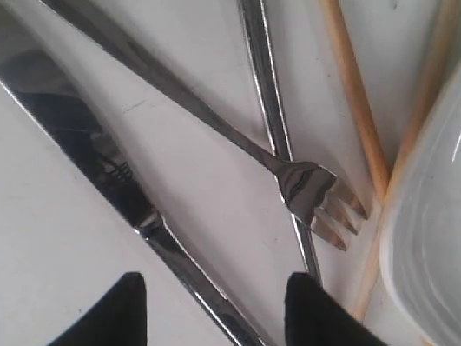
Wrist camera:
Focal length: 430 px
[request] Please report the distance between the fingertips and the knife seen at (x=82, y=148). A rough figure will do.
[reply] 3 in
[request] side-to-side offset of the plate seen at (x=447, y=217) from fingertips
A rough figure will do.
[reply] right by 4 in
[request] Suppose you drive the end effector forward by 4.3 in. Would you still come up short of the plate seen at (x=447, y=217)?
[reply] nope
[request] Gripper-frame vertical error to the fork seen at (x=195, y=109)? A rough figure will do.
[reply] up by 2 in
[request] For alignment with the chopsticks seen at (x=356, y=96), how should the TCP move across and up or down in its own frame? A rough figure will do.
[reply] right by 2 in, up by 2 in
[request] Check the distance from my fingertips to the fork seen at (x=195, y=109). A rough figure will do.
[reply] 3 in
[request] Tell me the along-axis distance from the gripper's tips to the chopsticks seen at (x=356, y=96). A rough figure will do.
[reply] 3 in
